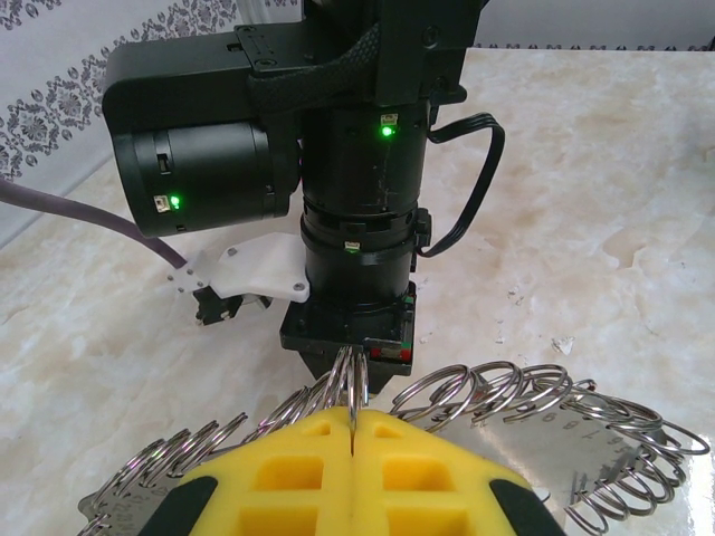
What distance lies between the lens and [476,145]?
479 mm

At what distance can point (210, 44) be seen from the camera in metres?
0.15

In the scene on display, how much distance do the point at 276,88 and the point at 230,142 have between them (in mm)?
25

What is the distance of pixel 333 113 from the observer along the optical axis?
0.502 feet

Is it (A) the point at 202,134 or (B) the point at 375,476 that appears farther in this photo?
(A) the point at 202,134

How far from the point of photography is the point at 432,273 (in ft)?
1.23

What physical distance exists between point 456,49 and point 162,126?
98mm

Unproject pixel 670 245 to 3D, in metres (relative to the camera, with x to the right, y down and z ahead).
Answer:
(0.256, -0.021, 0.347)

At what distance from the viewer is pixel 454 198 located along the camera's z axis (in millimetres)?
430

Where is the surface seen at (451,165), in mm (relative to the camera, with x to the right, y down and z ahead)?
(108, -112, 464)

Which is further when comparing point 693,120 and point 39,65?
point 39,65

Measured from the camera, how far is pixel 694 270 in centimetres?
32.8

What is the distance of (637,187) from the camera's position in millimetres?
396

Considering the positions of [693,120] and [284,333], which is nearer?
[284,333]

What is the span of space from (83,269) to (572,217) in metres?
0.49

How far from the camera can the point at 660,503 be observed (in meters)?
0.23

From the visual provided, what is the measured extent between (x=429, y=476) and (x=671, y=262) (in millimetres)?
356
